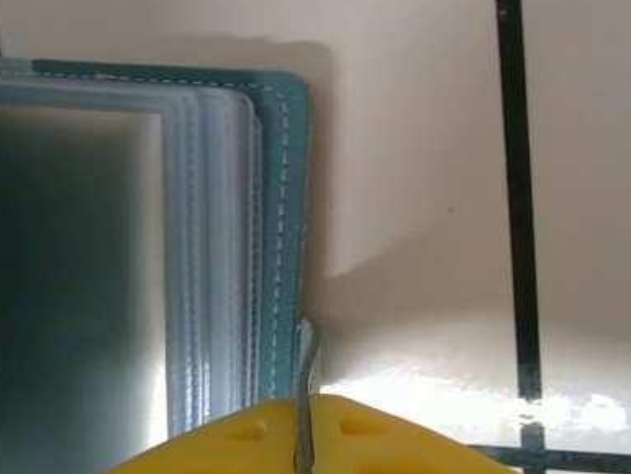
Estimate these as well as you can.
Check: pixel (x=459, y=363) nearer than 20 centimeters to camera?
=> yep
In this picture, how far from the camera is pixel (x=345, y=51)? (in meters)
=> approximately 0.108 meters
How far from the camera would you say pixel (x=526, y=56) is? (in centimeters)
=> approximately 10.1 centimeters
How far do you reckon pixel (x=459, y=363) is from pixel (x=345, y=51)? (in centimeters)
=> approximately 5.8 centimeters
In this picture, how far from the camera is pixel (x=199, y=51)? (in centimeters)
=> approximately 11.5 centimeters
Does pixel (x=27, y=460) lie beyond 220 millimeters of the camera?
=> nope
